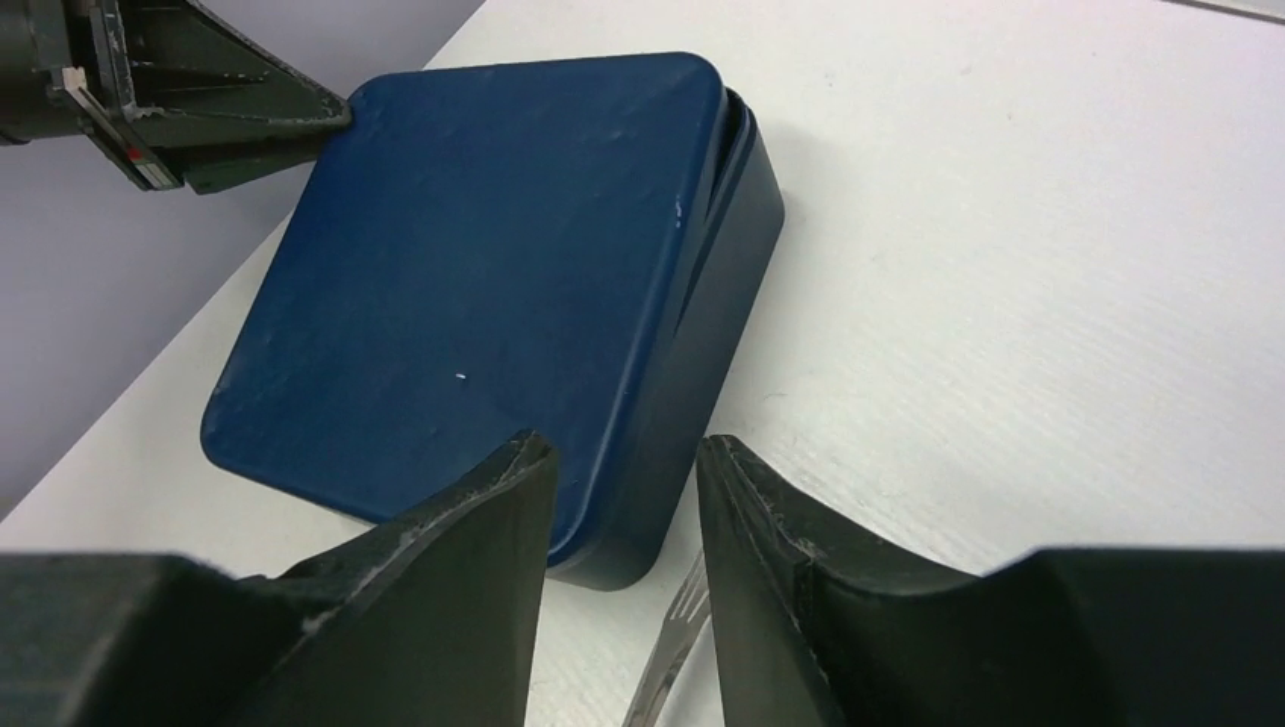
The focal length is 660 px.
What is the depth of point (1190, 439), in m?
0.191
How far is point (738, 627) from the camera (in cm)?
9.7
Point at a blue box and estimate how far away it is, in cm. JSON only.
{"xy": [511, 287], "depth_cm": 22.8}
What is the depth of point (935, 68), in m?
0.279
